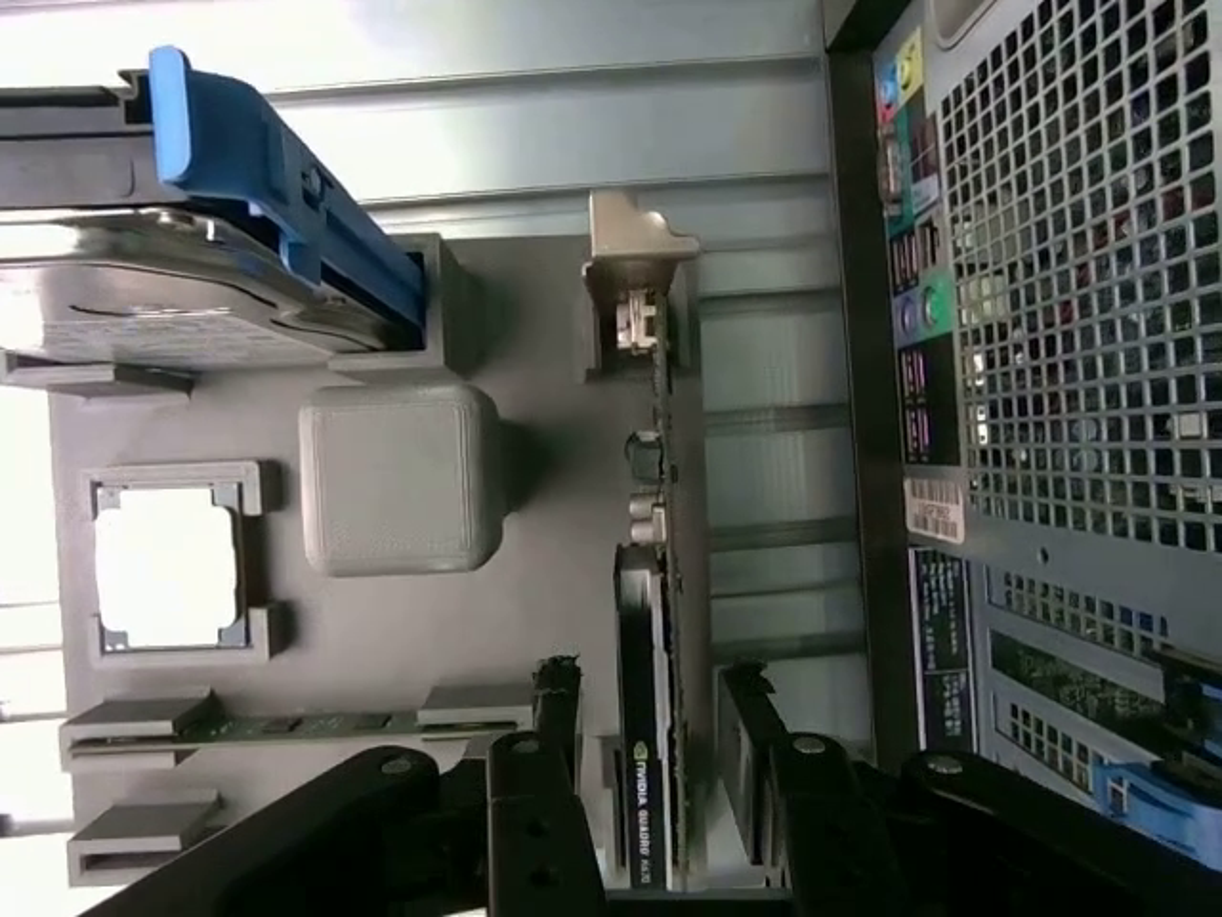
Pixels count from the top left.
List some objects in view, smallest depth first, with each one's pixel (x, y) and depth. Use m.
- gray plastic block: [407, 478], 0.111 m
- gray plastic block: [88, 381], 0.211 m
- gray plastic block: [451, 342], 0.219 m
- gray plastic block: [130, 839], 0.226 m
- gray plastic block: [113, 719], 0.230 m
- gray plastic block: [487, 703], 0.234 m
- gray plastic block: [252, 478], 0.238 m
- gray plastic block: [268, 625], 0.239 m

